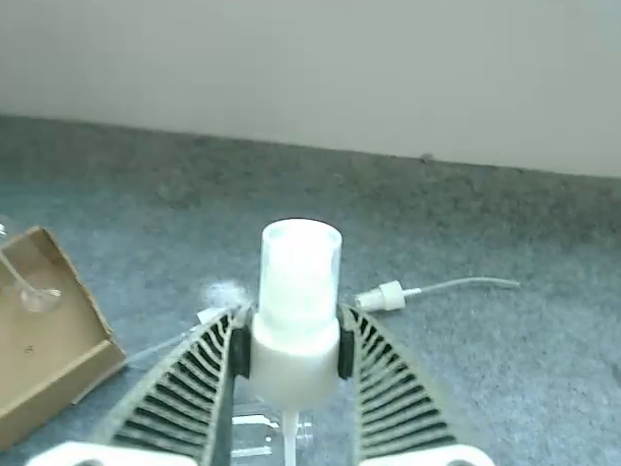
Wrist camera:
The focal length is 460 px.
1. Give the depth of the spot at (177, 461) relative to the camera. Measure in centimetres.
Looks like 7.4 centimetres.
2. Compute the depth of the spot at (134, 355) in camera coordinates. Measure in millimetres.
It's about 373 millimetres away.
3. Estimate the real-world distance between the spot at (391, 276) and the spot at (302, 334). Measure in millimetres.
roughly 306 millimetres
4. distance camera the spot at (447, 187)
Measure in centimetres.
It's roughly 47.0 centimetres from the lens.
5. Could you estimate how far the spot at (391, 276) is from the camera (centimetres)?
Its depth is about 40.8 centimetres.
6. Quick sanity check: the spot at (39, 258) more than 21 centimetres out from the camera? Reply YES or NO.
YES
